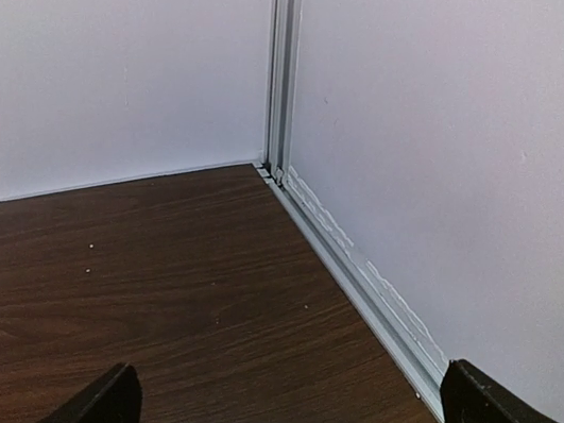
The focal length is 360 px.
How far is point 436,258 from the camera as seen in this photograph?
28.1 centimetres

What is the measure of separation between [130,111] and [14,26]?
19.7cm

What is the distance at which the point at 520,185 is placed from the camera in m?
0.193

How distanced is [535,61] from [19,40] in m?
0.515

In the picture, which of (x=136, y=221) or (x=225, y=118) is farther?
(x=225, y=118)

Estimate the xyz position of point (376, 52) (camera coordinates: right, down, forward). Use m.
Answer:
(0.088, -0.147, 0.305)

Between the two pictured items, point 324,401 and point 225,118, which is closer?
point 324,401

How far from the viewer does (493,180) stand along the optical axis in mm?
214

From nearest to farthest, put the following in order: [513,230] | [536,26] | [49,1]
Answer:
[536,26]
[513,230]
[49,1]

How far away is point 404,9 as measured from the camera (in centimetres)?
25.7

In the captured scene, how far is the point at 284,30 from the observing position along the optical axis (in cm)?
43.4

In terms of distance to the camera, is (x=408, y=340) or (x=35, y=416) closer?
(x=35, y=416)

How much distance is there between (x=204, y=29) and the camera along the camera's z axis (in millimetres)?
416

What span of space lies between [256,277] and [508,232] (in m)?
0.213

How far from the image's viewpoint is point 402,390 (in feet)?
0.757

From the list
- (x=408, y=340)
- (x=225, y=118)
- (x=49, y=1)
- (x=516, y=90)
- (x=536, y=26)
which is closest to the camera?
(x=536, y=26)

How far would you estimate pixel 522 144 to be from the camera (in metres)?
0.187

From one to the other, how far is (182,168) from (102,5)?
0.830 ft

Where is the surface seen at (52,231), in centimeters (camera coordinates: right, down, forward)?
(-25.9, 2.4, 35.1)

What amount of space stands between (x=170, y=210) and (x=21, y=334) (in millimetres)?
216

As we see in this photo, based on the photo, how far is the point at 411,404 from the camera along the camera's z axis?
22.0 centimetres

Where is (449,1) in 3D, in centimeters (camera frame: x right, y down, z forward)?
(12.2, -15.1, 21.1)

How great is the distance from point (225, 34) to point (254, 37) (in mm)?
40
